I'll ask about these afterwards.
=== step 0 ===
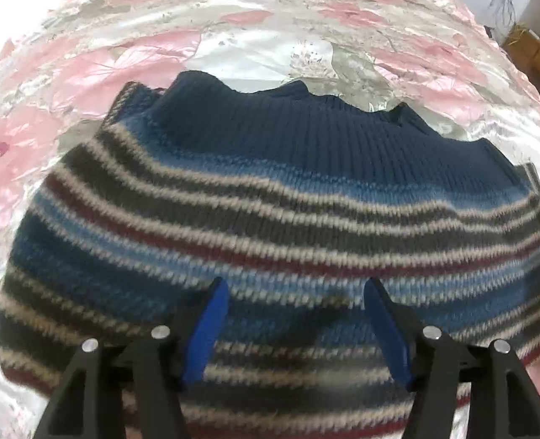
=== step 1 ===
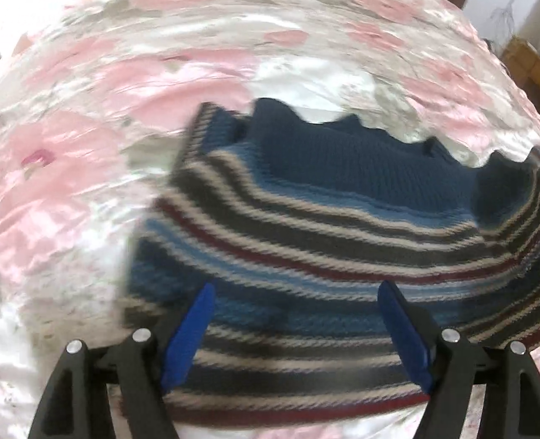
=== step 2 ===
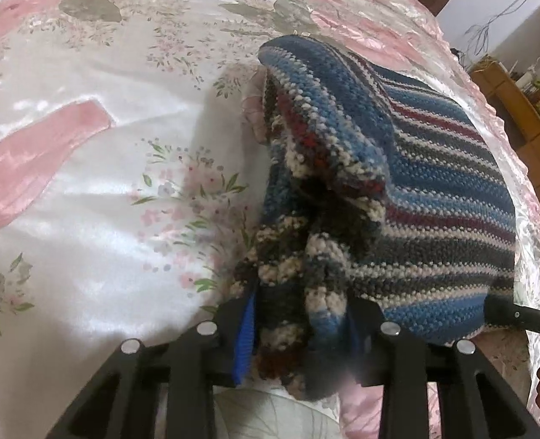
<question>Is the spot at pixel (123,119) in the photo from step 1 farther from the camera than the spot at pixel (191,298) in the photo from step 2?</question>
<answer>yes</answer>
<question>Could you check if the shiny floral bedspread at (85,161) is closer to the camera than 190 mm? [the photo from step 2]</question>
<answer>yes</answer>
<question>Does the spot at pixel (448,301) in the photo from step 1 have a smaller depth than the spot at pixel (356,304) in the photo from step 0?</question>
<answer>no</answer>
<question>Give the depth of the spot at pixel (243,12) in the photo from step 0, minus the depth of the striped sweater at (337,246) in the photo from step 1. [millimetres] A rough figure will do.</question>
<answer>139 mm</answer>
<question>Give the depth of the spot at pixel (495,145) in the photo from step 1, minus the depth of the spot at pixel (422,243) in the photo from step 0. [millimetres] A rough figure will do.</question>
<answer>175 mm</answer>
